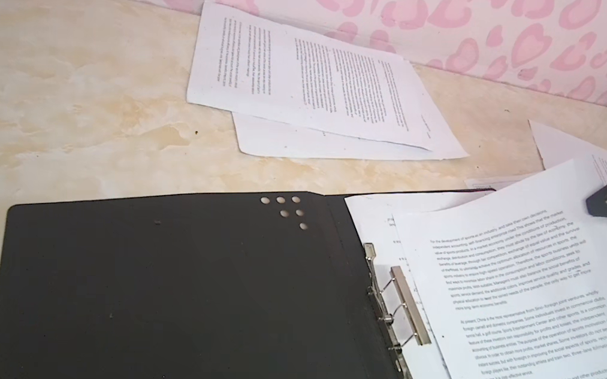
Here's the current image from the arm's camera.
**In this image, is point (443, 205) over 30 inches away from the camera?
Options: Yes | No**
No

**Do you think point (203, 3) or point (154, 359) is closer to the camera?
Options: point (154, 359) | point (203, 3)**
point (154, 359)

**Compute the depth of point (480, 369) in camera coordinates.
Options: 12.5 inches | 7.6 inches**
12.5 inches

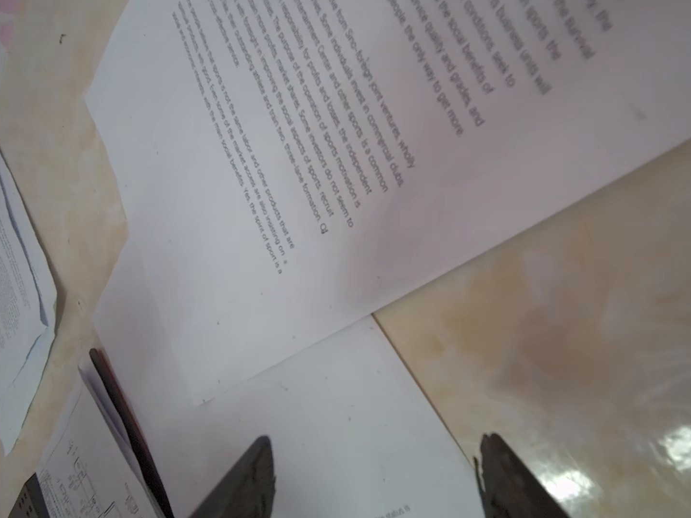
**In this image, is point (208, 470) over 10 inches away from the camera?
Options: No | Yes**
No

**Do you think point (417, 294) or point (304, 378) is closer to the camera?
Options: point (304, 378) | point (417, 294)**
point (417, 294)

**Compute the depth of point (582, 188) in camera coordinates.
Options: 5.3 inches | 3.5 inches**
3.5 inches

